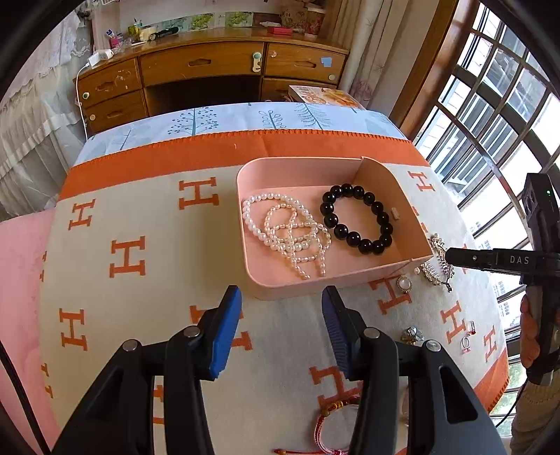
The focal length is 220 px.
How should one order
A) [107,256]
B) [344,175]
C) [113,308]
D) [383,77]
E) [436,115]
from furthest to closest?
1. [383,77]
2. [436,115]
3. [344,175]
4. [107,256]
5. [113,308]

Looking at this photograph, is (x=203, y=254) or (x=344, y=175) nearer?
(x=203, y=254)

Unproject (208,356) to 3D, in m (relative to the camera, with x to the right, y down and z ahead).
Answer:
(-0.025, 0.042, 0.065)

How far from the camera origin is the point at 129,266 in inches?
7.05

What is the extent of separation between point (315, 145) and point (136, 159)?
10.58 inches

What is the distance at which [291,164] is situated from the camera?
0.22 m

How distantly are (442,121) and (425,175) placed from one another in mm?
666

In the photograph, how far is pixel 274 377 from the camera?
15.3 cm

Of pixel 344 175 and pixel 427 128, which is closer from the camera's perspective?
pixel 344 175

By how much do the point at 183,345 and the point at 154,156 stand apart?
28.1 centimetres

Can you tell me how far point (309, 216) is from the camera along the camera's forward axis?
22.6 centimetres

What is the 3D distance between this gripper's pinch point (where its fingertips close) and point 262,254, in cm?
7.6

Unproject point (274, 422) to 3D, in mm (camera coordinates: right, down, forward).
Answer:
(-4, 156, 131)

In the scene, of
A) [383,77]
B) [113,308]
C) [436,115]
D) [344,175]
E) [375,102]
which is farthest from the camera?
[375,102]

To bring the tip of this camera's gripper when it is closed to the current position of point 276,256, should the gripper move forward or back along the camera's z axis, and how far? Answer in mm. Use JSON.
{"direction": "forward", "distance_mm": 73}

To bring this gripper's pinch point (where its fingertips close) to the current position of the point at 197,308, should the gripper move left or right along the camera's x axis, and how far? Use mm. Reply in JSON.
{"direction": "left", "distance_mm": 71}

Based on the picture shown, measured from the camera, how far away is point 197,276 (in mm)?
187

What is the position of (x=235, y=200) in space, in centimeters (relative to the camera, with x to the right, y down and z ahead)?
(-4.8, -4.1, 23.3)

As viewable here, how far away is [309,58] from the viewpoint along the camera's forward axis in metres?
0.64

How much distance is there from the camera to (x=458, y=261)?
0.573 ft

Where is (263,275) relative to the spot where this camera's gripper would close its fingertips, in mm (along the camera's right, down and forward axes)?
(-14, 0, 62)

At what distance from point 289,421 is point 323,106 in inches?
19.63

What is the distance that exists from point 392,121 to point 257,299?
0.89 m

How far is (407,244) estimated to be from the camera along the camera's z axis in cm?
20.7

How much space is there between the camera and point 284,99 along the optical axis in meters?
0.80

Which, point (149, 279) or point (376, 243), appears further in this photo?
point (376, 243)

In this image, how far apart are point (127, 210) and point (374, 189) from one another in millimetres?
303
